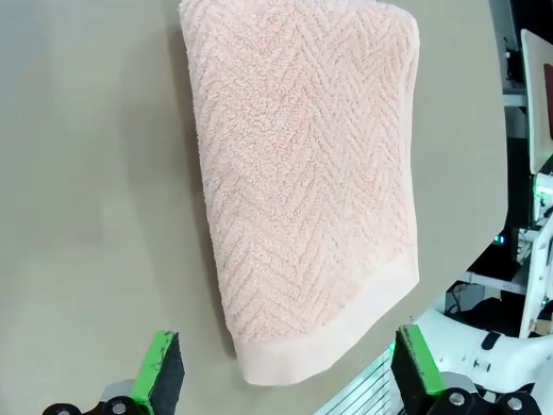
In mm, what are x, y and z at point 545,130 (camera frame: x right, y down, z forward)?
(1206, -369, 1426)

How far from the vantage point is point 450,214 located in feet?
1.683

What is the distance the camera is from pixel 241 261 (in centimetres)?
22.9

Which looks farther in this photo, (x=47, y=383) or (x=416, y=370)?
(x=47, y=383)

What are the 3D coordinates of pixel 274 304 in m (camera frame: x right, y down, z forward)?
(-0.001, 0.061, 0.236)

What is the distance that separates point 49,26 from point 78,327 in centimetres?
17.6

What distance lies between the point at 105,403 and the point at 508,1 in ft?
14.587

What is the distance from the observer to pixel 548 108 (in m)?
1.459

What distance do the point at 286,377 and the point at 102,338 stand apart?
0.125m

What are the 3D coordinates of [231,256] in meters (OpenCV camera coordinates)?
(-0.027, 0.030, 0.230)

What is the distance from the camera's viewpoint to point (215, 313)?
0.267 meters

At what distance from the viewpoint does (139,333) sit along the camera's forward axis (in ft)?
0.752

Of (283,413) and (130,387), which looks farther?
(283,413)

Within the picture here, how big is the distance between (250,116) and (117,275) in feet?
0.401

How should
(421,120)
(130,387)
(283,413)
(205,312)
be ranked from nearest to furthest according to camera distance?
(130,387)
(205,312)
(283,413)
(421,120)

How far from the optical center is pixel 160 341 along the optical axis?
0.136 metres

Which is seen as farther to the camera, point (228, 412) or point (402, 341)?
point (228, 412)

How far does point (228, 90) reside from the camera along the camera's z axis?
0.648 feet

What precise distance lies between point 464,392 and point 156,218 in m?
0.195

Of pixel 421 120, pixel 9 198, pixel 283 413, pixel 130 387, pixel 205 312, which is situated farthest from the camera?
pixel 421 120

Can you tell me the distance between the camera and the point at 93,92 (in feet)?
0.652

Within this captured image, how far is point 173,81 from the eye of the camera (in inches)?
9.13

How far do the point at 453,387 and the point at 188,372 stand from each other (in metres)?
0.204
